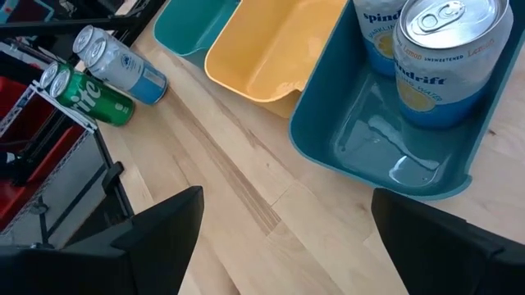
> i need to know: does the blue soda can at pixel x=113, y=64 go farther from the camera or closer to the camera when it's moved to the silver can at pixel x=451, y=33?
closer
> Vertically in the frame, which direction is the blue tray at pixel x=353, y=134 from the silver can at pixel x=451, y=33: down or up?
down
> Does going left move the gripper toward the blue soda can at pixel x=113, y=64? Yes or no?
yes
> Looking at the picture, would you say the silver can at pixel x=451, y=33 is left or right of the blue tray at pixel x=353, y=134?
right
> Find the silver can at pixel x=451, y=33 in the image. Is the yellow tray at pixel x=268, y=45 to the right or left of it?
left
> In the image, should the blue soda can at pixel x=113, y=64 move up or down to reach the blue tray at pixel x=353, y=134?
down
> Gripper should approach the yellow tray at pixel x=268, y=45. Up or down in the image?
up
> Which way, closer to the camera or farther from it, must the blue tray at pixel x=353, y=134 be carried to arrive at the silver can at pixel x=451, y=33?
closer
